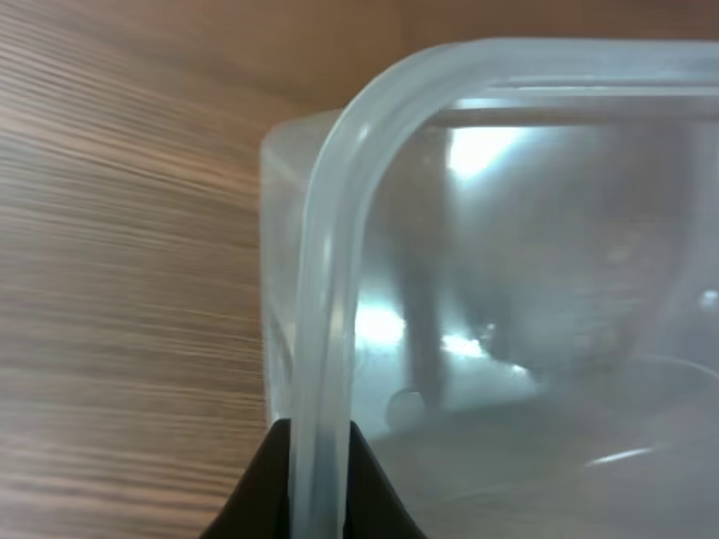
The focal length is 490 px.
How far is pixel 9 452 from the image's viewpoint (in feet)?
0.633

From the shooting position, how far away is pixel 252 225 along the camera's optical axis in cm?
21.7

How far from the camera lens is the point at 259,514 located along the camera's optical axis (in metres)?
0.059

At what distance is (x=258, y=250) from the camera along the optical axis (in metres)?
0.219

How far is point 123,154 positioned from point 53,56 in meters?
0.047

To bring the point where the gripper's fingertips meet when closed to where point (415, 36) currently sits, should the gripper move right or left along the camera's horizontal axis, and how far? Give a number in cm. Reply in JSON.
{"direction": "right", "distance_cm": 3.5}

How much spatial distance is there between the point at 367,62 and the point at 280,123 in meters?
0.051

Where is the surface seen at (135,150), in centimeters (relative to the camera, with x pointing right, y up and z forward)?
(-9.5, 5.1, 19.9)

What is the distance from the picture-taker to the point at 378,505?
0.202 feet

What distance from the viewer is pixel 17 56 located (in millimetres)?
182

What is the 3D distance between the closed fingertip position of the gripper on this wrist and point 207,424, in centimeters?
14.3

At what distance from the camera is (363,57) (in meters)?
0.227

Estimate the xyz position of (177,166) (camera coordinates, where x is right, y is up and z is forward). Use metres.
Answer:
(-0.079, 0.044, 0.205)

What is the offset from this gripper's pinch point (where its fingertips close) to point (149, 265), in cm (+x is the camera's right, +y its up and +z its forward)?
(-8.3, 3.6, 11.0)

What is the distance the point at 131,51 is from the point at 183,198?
0.064 m

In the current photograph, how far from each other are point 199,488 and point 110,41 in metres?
0.201

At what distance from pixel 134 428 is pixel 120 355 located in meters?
0.034

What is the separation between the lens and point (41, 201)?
18.9 centimetres

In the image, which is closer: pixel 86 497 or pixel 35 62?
pixel 35 62

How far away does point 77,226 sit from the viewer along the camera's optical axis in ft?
0.637

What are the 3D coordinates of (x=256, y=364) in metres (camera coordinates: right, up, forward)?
(-0.048, -0.044, 0.223)

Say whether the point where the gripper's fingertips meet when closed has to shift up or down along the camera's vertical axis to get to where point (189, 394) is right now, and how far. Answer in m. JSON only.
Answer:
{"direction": "down", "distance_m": 0.023}

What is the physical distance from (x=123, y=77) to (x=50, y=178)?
2.05 inches
